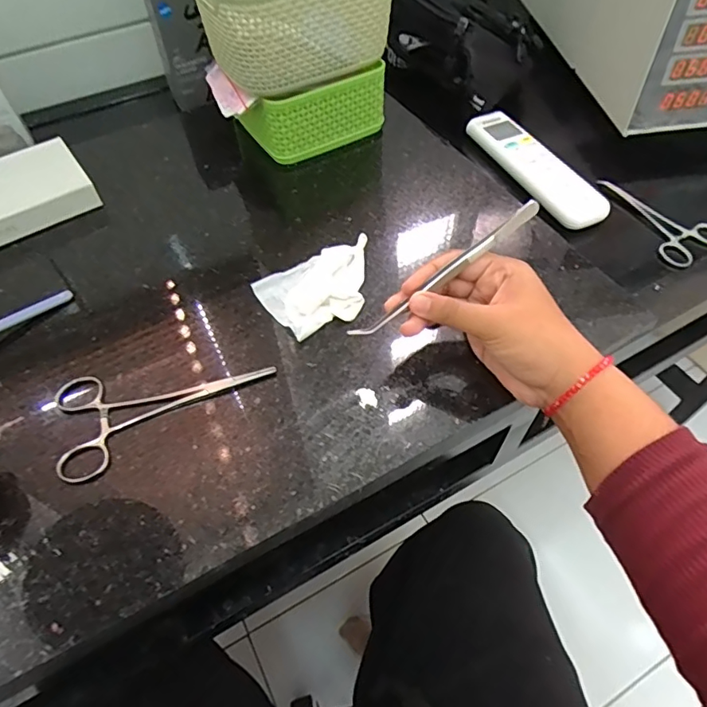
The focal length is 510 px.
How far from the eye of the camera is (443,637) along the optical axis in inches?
19.54

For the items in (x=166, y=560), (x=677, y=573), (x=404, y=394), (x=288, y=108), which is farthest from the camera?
(x=288, y=108)

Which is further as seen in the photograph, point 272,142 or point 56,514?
point 272,142

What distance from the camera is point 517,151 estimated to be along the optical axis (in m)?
0.502

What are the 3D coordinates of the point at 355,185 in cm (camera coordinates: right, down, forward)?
(0.2, -15.8, 47.7)

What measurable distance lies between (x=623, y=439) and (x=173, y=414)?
27.9 cm

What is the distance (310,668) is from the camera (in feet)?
2.896

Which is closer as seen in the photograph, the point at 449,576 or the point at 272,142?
the point at 272,142

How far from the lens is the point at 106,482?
0.318 metres

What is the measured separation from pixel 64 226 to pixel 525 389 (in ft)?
1.369

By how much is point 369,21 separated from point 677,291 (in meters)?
0.347

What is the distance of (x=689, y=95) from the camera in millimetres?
479

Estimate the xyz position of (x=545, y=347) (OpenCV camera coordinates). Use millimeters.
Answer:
(114, -4, 300)

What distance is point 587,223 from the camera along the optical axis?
456 mm

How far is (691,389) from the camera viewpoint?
0.948 meters

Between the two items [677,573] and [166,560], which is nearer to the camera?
[677,573]

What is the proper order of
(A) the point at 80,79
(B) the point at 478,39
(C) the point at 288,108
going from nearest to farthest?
(C) the point at 288,108 < (B) the point at 478,39 < (A) the point at 80,79

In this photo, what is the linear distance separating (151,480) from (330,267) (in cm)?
20.3

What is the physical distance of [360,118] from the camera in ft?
1.635

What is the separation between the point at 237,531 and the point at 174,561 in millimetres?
38

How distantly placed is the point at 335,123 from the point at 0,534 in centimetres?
42.5

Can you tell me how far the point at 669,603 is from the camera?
0.252 metres

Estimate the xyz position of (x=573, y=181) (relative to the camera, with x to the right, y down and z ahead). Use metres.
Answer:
(0.208, -0.163, 0.479)
